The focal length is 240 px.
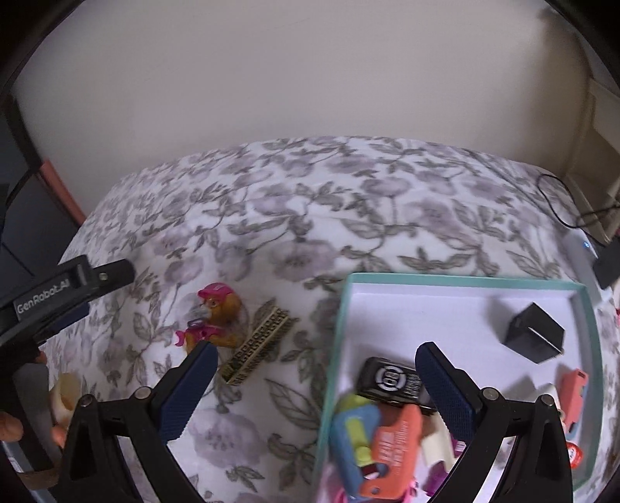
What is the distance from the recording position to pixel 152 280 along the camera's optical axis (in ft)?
0.877

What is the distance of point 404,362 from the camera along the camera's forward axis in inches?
6.69

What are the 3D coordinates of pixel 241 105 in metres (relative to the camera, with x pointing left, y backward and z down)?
(0.148, -0.383, -0.341)

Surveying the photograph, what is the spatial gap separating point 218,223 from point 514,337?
358 mm

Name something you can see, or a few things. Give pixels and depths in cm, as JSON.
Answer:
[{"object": "teal-rimmed box", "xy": [465, 279], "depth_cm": 17.2}]

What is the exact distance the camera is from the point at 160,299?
24.8cm

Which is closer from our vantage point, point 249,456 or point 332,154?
point 249,456

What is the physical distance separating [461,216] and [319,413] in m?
0.259

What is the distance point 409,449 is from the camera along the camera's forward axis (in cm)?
10.8

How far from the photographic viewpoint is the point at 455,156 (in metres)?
0.314

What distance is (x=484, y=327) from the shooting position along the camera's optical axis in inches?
6.65

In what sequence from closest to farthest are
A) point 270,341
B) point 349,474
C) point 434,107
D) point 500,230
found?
point 349,474
point 270,341
point 500,230
point 434,107

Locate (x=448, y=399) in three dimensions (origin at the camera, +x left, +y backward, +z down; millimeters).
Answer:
(-51, -70, 48)

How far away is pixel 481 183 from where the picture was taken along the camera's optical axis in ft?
0.885

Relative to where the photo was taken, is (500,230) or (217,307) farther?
(500,230)

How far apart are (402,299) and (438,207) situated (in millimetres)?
136

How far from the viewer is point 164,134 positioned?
1.484 feet

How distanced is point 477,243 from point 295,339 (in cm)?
21.7
